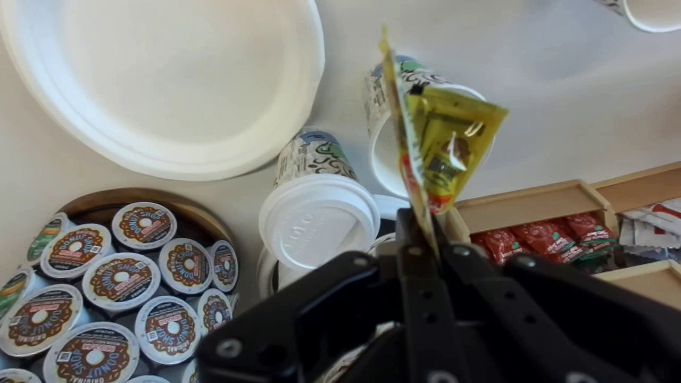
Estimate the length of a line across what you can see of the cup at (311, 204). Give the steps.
Actual span ≈ 8.1 cm
Edge pixels: (261, 236), (355, 177)
Span in pixels = √((355 - 261)² + (236 - 177)²) = 111 px
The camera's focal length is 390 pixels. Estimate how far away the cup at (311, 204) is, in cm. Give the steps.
Depth = focal length · actual span / span in pixels = 390 · 8.1 / 111 = 28.5 cm
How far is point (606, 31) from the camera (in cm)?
35.2
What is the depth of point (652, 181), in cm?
45.1
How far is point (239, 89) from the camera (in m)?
0.333
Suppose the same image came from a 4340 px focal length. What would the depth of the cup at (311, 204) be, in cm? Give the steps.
Depth = focal length · actual span / span in pixels = 4340 · 8.1 / 111 = 316.7 cm
